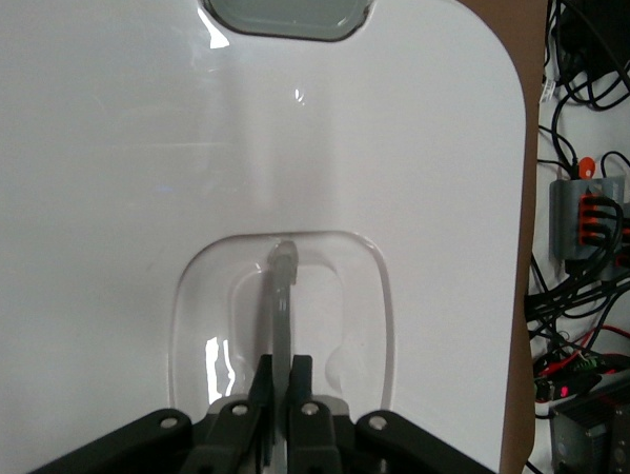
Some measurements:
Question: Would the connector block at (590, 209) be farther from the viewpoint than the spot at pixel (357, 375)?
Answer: Yep

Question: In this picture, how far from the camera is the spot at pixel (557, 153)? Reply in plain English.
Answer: It's 0.481 m away.

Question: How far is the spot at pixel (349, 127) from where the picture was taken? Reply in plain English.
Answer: Somewhere near 0.169 m.

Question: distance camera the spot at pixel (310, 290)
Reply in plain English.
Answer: Roughly 0.178 m.

